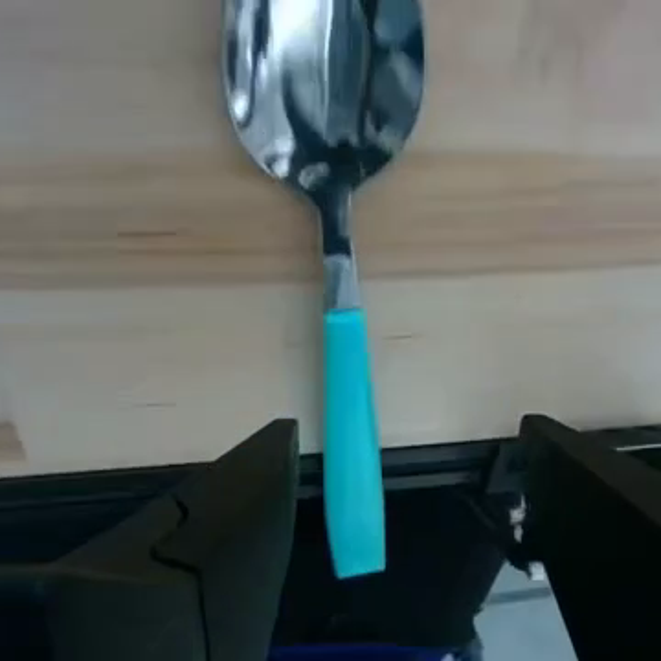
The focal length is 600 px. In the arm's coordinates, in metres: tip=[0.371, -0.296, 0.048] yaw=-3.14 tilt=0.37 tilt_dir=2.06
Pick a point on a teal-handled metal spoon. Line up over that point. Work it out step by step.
Teal-handled metal spoon: pixel (338, 219)
Spot straight below the gripper: (362, 287)
Error right in the image ~ -0.005 m
Error up in the image ~ 0.018 m
Image right, in the arm's axes = (cos(yaw), sin(yaw)) = (cos(-3.14), sin(-3.14)) = (-1.000, -0.002)
Image up, in the arm's axes = (-sin(yaw), cos(yaw)) = (0.002, -1.000)
Move = error right * image right + error up * image up = -0.005 * (-1.000, -0.002) + 0.018 * (0.002, -1.000) = (0.005, -0.018) m
New position = tip + move = (0.371, -0.296) + (0.005, -0.018) = (0.376, -0.314) m
Distance to move = sqrt(0.005**2 + (-0.018)**2) = 0.019 m
Lined up before the move (within 0.02 m)? 0.019 < 0.02, so yes
